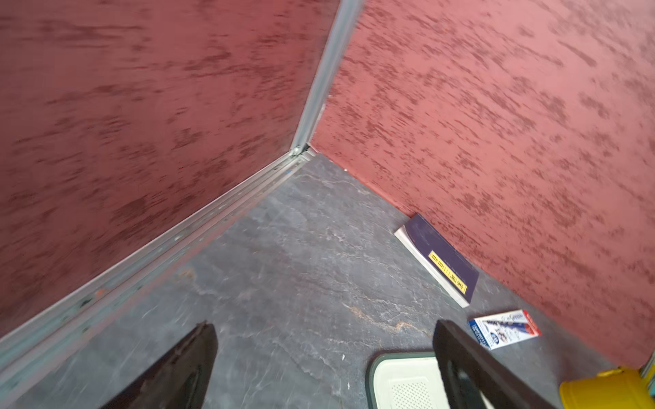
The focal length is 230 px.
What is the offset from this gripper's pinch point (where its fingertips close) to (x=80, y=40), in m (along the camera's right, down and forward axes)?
(-0.169, -0.155, 0.063)

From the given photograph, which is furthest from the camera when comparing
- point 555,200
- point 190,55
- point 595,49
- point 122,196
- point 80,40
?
point 555,200

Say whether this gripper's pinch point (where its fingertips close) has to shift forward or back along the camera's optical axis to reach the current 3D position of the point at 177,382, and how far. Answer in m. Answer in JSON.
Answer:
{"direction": "back", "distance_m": 0.023}

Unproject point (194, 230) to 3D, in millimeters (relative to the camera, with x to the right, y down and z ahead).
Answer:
(-212, 42, 371)

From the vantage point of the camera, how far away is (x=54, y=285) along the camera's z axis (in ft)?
0.801

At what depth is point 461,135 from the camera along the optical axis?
479 mm

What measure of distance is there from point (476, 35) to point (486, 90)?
0.090 meters

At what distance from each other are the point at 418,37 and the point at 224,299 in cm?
53.1

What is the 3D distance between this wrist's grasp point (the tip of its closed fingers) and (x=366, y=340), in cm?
27.8

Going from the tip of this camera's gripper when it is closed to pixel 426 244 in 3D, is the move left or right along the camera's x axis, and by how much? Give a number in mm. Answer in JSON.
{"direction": "right", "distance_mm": 229}

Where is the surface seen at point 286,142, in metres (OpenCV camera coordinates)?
(-0.100, -0.145, 0.588)

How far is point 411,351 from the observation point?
1.143ft

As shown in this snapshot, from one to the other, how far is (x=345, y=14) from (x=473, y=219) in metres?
0.504

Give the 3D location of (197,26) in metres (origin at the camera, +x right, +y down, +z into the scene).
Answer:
(-0.124, -0.160, 0.222)

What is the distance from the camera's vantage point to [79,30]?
0.155 metres

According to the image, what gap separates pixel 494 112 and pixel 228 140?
49.2cm

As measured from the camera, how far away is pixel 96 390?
20.1 centimetres

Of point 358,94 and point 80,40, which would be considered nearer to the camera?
point 80,40

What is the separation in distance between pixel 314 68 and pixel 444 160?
0.341 m

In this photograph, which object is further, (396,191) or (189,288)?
(396,191)

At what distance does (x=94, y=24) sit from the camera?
15.9 cm

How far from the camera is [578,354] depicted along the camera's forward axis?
503 mm

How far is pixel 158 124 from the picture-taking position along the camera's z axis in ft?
0.805

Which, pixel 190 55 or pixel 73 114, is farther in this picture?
pixel 190 55

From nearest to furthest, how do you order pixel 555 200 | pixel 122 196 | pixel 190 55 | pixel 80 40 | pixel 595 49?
pixel 80 40, pixel 190 55, pixel 122 196, pixel 595 49, pixel 555 200

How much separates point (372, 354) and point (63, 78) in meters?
0.408

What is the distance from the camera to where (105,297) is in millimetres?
273
